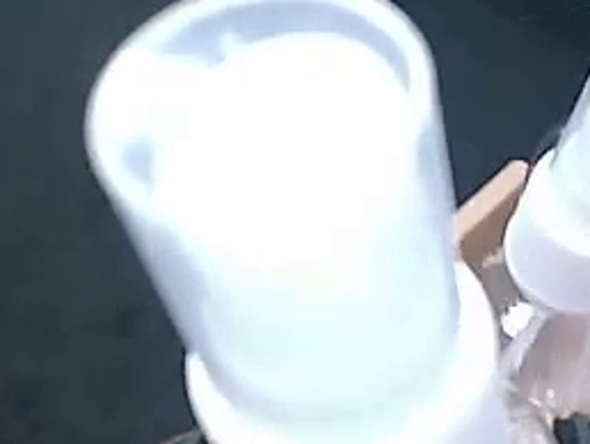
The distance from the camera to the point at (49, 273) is 30.5 centimeters.
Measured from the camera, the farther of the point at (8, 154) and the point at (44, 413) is the point at (8, 154).
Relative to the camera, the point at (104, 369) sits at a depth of 28.2 centimeters.
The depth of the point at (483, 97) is 35.0 centimeters.
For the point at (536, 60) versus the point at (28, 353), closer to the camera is the point at (28, 353).
